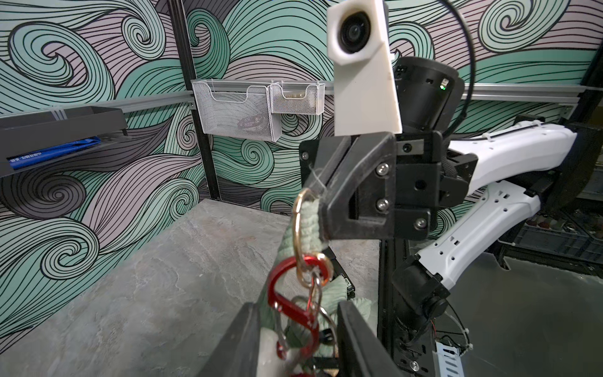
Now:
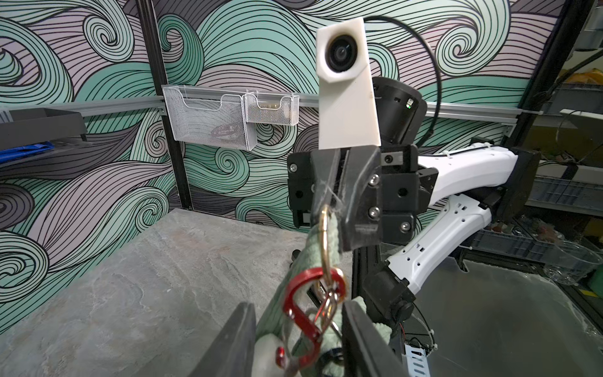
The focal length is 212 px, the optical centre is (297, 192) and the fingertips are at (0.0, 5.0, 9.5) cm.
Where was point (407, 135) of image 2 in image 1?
[440, 120]
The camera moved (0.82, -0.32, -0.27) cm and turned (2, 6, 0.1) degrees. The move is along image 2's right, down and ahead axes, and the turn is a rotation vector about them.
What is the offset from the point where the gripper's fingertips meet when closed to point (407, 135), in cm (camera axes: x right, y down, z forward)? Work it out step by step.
Match in image 1: (440, 120)
Lens distortion: small
With the camera's turn undone = (440, 120) rotated by (-2, -6, -0.1) degrees = (408, 132)
Shift in y = 132 - 135 = -3 px, too small to triangulate
Estimated depth ≈ 22.5 cm
Right of the camera ≈ 11.7 cm
Down from the camera ≈ -5.7 cm
Offset = (right, down, depth) - fingertips = (11.7, -5.7, 22.5) - (0.0, 5.0, 9.5) = (11.7, -10.7, 13.0) cm
Between the fingers? no
